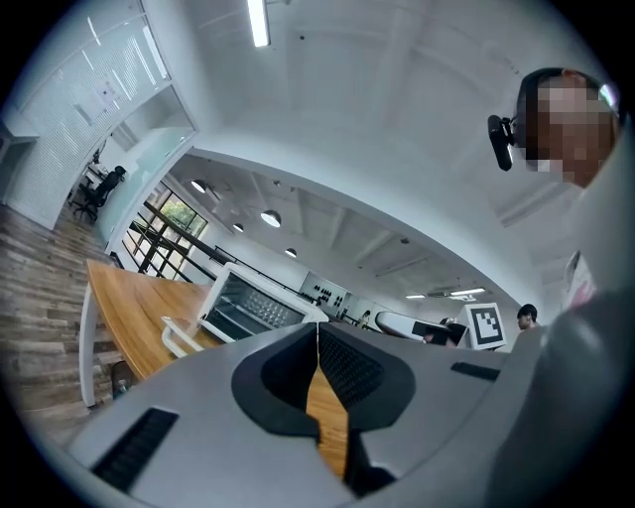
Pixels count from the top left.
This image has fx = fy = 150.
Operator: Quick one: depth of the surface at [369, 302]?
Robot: The surface at [369, 302] sits about 6.83 metres away.
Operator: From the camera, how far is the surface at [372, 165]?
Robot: 1.72 metres, roughly.
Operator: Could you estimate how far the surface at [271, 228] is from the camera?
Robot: Maybe 6.65 metres.
